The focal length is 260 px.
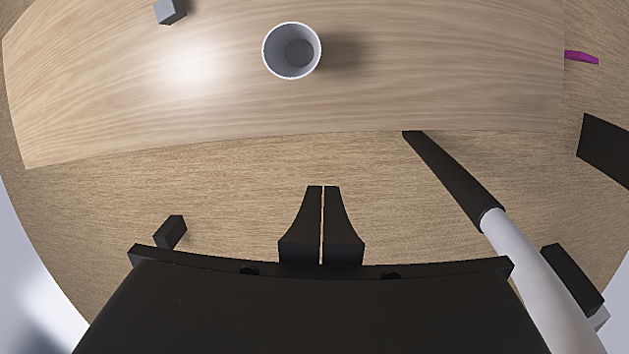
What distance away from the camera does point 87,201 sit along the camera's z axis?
159.5cm

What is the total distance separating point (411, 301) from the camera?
0.046m

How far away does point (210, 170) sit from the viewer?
1.397 meters

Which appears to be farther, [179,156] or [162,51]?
[179,156]

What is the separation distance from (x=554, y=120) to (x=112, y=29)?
108.0cm

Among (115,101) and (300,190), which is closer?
(115,101)

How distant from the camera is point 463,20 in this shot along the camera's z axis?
37.2 cm

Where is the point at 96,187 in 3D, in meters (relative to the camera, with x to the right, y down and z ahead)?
(-1.710, 0.081, 1.523)

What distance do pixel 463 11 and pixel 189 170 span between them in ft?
4.882

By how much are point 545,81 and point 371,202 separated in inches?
43.68

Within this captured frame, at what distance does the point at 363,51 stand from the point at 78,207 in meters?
2.606

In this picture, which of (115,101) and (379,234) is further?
(379,234)

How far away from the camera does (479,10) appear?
0.358 metres

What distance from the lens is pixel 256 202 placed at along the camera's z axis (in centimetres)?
146.6

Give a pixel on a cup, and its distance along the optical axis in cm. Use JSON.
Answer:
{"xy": [291, 50], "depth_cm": 42.3}

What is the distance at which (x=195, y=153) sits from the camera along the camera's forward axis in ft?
4.455

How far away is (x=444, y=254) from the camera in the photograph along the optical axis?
1570mm

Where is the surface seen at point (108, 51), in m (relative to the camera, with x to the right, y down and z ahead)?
(-0.487, -0.297, 0.423)

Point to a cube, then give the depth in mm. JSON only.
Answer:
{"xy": [169, 11], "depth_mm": 355}
